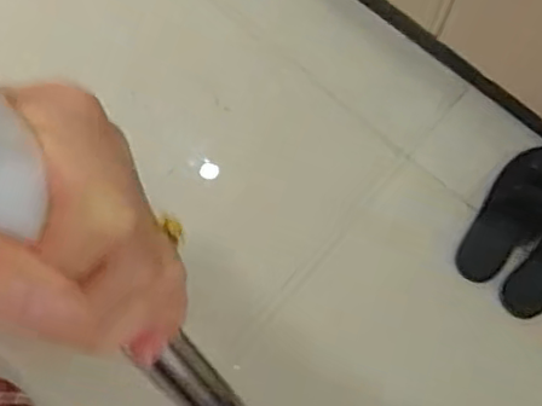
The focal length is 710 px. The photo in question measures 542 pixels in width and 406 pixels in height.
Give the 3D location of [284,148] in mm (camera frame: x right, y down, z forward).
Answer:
(23, -89, 1139)

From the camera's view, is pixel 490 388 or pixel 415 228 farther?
pixel 415 228

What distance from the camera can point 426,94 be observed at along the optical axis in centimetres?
113.6

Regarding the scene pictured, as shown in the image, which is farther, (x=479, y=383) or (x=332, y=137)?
(x=332, y=137)

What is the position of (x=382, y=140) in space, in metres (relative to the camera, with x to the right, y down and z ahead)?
(0.180, -0.100, 1.135)

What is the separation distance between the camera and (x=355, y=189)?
111.6cm

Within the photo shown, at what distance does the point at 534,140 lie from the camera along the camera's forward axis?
110.4 cm

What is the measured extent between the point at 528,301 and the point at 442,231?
16.3cm

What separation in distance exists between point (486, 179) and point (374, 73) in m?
0.248

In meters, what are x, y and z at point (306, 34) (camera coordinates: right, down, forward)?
(0.059, -0.279, 1.170)

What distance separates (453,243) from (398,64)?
0.305m

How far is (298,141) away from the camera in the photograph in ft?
3.750

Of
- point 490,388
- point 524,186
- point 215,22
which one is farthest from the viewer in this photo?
point 215,22

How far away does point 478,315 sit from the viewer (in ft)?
3.401

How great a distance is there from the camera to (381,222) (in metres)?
1.098

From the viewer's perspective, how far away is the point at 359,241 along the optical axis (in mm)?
1086

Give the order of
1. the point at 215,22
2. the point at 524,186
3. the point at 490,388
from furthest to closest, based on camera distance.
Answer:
the point at 215,22
the point at 524,186
the point at 490,388

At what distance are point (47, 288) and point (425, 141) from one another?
98.4 cm

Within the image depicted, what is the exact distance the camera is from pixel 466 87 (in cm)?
113.6

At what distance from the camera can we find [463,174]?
1104 millimetres

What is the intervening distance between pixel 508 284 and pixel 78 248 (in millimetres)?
972

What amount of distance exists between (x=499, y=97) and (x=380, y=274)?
0.346 meters
